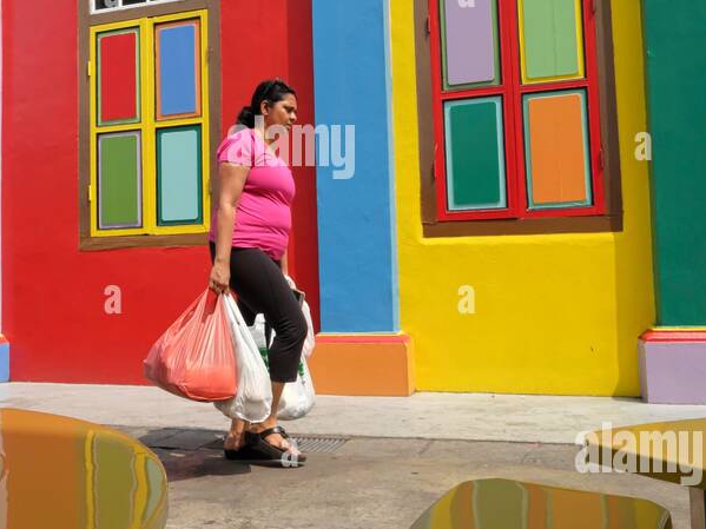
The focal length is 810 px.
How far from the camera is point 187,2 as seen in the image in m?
6.38

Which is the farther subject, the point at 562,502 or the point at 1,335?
the point at 1,335

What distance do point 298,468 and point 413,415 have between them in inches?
56.8

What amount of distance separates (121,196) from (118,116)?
0.68 m

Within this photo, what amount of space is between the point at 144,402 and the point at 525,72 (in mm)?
3519

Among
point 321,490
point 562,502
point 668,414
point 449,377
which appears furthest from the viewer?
point 449,377

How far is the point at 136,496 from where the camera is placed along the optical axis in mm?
1266

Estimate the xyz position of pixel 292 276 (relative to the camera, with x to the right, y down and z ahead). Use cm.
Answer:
(-46, 8, 611)

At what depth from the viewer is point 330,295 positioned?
586 centimetres

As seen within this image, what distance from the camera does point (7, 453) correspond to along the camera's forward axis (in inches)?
63.0

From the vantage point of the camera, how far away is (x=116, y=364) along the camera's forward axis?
21.4ft

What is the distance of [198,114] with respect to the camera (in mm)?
6352

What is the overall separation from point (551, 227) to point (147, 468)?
453cm

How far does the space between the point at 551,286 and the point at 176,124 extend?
3136mm

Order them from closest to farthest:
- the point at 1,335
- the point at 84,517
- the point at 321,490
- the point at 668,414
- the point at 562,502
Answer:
the point at 84,517, the point at 562,502, the point at 321,490, the point at 668,414, the point at 1,335

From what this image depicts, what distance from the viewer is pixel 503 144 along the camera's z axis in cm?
574

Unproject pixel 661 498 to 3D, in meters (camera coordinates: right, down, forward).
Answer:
(1.10, 0.83, 3.09)

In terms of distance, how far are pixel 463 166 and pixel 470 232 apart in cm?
47

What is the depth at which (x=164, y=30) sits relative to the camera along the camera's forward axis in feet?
21.1

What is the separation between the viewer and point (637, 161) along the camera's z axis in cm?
549

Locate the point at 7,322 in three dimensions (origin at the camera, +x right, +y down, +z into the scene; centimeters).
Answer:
(-301, 50, 691)

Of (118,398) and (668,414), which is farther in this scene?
(118,398)
